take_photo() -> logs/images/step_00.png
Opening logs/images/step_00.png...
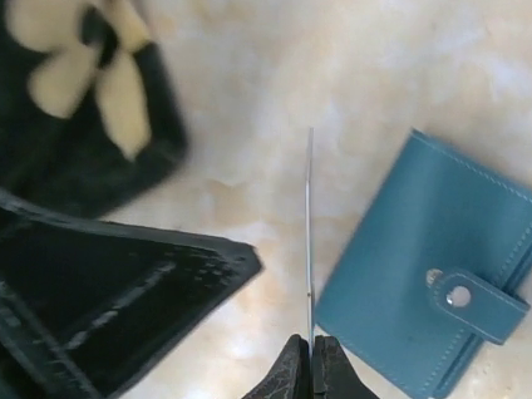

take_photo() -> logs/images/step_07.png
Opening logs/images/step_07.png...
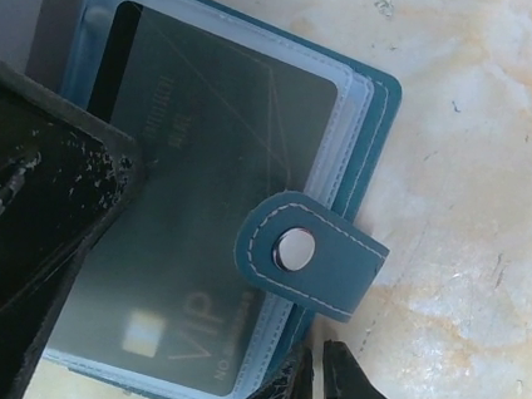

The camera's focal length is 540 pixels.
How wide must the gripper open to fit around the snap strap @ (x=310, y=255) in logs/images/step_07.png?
I'd put it at 23mm.
